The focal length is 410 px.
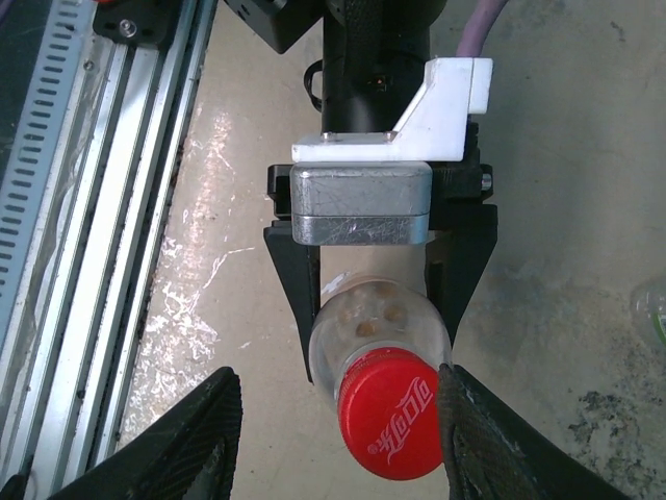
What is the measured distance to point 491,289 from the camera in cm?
34.8

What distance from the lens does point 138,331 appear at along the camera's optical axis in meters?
0.35

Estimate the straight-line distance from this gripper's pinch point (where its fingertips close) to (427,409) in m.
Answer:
0.02

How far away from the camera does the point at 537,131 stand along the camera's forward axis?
0.36m

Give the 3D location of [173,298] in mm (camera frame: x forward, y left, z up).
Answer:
(351, 138, -44)

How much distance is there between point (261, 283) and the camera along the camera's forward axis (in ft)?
1.15

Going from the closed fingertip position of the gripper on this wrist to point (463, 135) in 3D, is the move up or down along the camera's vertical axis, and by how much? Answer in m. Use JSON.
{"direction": "up", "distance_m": 0.066}

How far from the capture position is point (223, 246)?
35.5 centimetres

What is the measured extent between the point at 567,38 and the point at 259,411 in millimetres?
431

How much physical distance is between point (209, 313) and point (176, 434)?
29.9cm

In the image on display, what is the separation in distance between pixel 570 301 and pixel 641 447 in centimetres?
13.0

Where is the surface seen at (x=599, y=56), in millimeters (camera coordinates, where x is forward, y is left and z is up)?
(368, -243, 174)

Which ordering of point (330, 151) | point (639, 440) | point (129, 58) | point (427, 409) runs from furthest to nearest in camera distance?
1. point (129, 58)
2. point (639, 440)
3. point (330, 151)
4. point (427, 409)

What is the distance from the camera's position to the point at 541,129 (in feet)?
1.19

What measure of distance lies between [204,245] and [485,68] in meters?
0.29

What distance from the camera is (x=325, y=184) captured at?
11.6 cm

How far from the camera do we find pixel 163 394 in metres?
0.34

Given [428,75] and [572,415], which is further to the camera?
[572,415]

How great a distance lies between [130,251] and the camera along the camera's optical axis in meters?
0.36

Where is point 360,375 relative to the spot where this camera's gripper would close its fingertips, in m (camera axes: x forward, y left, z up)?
(0.007, -0.005, 0.001)

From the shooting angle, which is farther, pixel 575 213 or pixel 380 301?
pixel 575 213

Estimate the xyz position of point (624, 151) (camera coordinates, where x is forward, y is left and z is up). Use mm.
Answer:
(358, -259, 85)

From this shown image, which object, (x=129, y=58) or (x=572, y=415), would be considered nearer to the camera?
(x=572, y=415)

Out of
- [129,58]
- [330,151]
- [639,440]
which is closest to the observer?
[330,151]

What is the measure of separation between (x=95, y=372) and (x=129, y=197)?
155 mm

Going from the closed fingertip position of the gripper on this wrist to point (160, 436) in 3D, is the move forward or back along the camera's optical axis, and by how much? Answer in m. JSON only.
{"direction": "back", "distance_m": 0.033}

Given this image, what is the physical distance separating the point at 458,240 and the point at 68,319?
340mm
